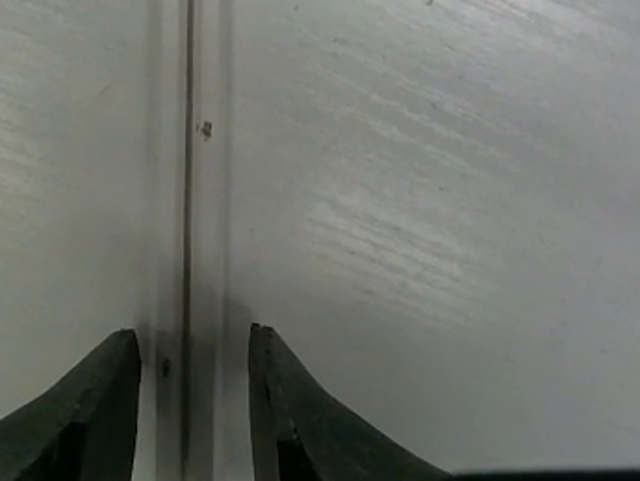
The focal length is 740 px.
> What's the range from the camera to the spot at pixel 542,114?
From the viewpoint of this photo, the spot at pixel 542,114 is 5.8 inches away.
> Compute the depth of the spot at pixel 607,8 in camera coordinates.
The spot at pixel 607,8 sits 5.6 inches from the camera.
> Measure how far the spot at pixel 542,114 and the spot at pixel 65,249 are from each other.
The real-world distance between the spot at pixel 542,114 and the spot at pixel 65,249 is approximately 3.8 inches.
